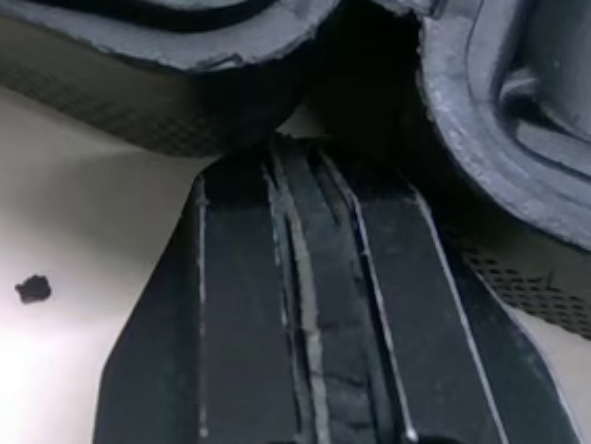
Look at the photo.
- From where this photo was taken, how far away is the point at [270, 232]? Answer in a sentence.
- In this image, the depth of the point at [270, 232] is roughly 6.9 cm.
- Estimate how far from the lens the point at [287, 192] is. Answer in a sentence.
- Measured from the camera, the point at [287, 192] is 7.2 cm away.
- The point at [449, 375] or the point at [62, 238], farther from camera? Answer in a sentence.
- Seen from the camera, of the point at [449, 375] and the point at [62, 238] the further one is the point at [62, 238].
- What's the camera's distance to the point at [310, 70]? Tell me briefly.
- The depth at the point at [310, 70] is 7.5 cm.
